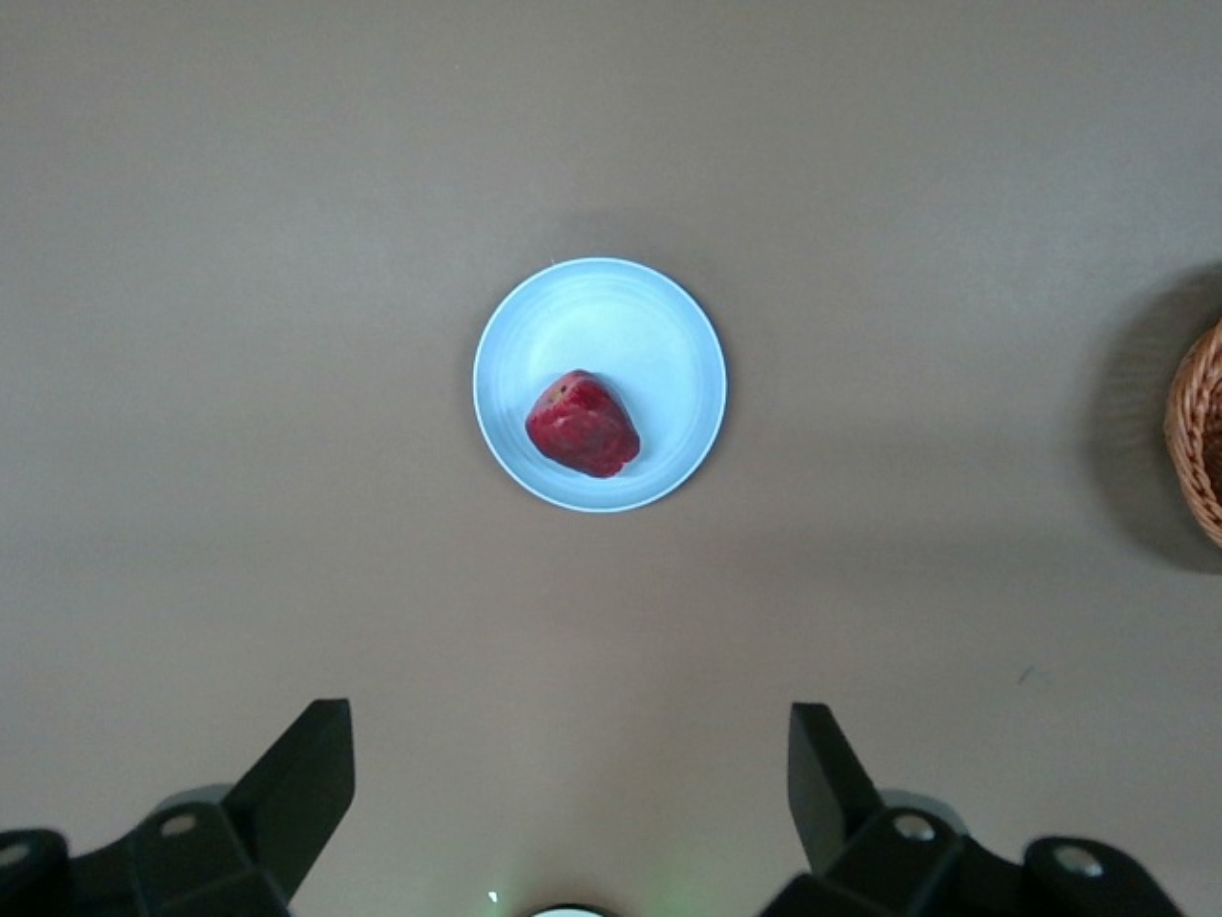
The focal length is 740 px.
Comparing the blue plate at <604, 316> with the dark red apple at <579, 425>, which is smaller in real life?
the dark red apple
Relative to the blue plate at <604, 316>, where is the dark red apple at <579, 425> along the camera's left/right, up/down and forward/back axes? Use centimetres. No need to be exact.
left 2cm, down 9cm and back 5cm
